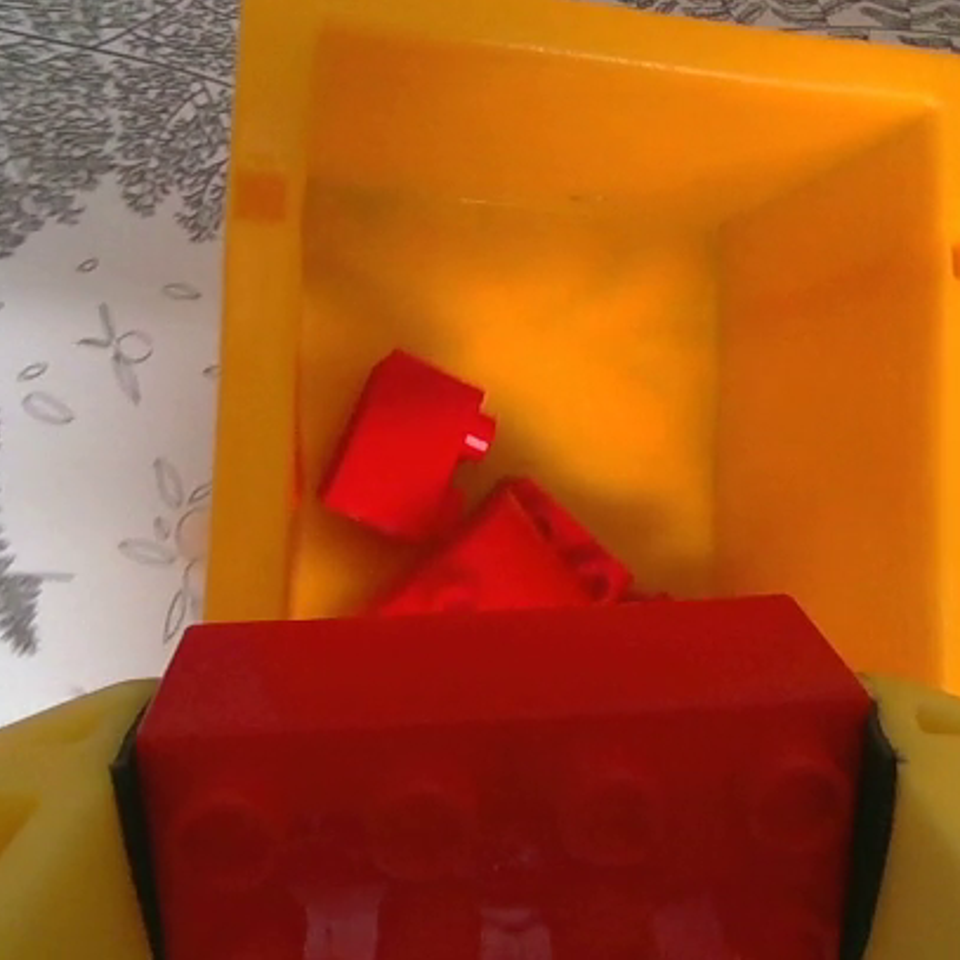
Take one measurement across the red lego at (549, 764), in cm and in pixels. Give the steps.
Actual span: about 6.4 cm
Endpoints: (116, 764), (892, 764)
Span in pixels = 892 - 116 = 776 px
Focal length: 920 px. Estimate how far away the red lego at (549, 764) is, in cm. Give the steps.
Depth = focal length * actual span / span in pixels = 920 * 6.4 / 776 = 7.6 cm
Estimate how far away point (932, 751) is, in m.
0.07
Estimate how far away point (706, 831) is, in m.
0.08
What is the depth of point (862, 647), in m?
0.17
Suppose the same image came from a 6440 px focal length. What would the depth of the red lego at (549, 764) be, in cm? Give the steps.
Depth = focal length * actual span / span in pixels = 6440 * 6.4 / 776 = 53.1 cm
